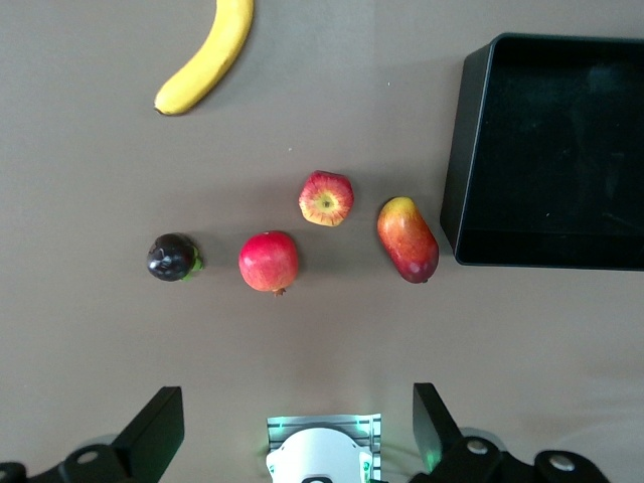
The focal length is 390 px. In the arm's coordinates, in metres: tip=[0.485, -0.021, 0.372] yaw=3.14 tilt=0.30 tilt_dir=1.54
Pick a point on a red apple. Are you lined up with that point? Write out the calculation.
Red apple: at (327, 191)
Spot straight below the gripper: (317, 196)
Error right in the image ≈ 0.012 m
Error up in the image ≈ 0.005 m
Image right, in the arm's axes = (cos(yaw), sin(yaw)) = (cos(3.14), sin(3.14)) = (-1.000, 0.002)
Image up, in the arm's axes = (-sin(yaw), cos(yaw)) = (-0.002, -1.000)
Move = error right * image right + error up * image up = 0.012 * (-1.000, 0.002) + 0.005 * (-0.002, -1.000) = (-0.012, -0.005) m
Goal = tip + move = (0.485, -0.021) + (-0.012, -0.005) = (0.473, -0.026) m
Length of the move = sqrt((-0.012)^2 + (-0.005)^2) = 0.013 m
Lined up (within 0.02 m)? 0.013 < 0.02, so yes
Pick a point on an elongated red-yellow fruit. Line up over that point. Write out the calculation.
Elongated red-yellow fruit: at (406, 235)
Spot straight below the gripper: (317, 196)
Error right in the image ≈ 0.109 m
Error up in the image ≈ -0.056 m
Image right, in the arm's axes = (cos(yaw), sin(yaw)) = (cos(3.14), sin(3.14)) = (-1.000, 0.002)
Image up, in the arm's axes = (-sin(yaw), cos(yaw)) = (-0.002, -1.000)
Move = error right * image right + error up * image up = 0.109 * (-1.000, 0.002) + (-0.056) * (-0.002, -1.000) = (-0.109, 0.056) m
Goal = tip + move = (0.485, -0.021) + (-0.109, 0.056) = (0.376, 0.035) m
Length of the move = sqrt((-0.109)^2 + 0.056^2) = 0.123 m
Already lined up (within 0.02 m)? 0.123 >= 0.02, so no
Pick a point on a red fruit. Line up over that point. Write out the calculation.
Red fruit: at (269, 254)
Spot straight below the gripper: (317, 196)
Error right in the image ≈ -0.062 m
Error up in the image ≈ -0.072 m
Image right, in the arm's axes = (cos(yaw), sin(yaw)) = (cos(3.14), sin(3.14)) = (-1.000, 0.002)
Image up, in the arm's axes = (-sin(yaw), cos(yaw)) = (-0.002, -1.000)
Move = error right * image right + error up * image up = -0.062 * (-1.000, 0.002) + (-0.072) * (-0.002, -1.000) = (0.062, 0.072) m
Goal = tip + move = (0.485, -0.021) + (0.062, 0.072) = (0.547, 0.051) m
Length of the move = sqrt(0.062^2 + 0.072^2) = 0.095 m
Already lined up (within 0.02 m)? 0.095 >= 0.02, so no
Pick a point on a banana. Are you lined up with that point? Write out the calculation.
Banana: at (193, 81)
Spot straight below the gripper: (317, 196)
Error right in the image ≈ -0.135 m
Error up in the image ≈ 0.129 m
Image right, in the arm's axes = (cos(yaw), sin(yaw)) = (cos(3.14), sin(3.14)) = (-1.000, 0.002)
Image up, in the arm's axes = (-sin(yaw), cos(yaw)) = (-0.002, -1.000)
Move = error right * image right + error up * image up = -0.135 * (-1.000, 0.002) + 0.129 * (-0.002, -1.000) = (0.135, -0.129) m
Goal = tip + move = (0.485, -0.021) + (0.135, -0.129) = (0.620, -0.150) m
Length of the move = sqrt(0.135^2 + (-0.129)^2) = 0.187 m
Lined up (within 0.02 m)? 0.187 >= 0.02, so no
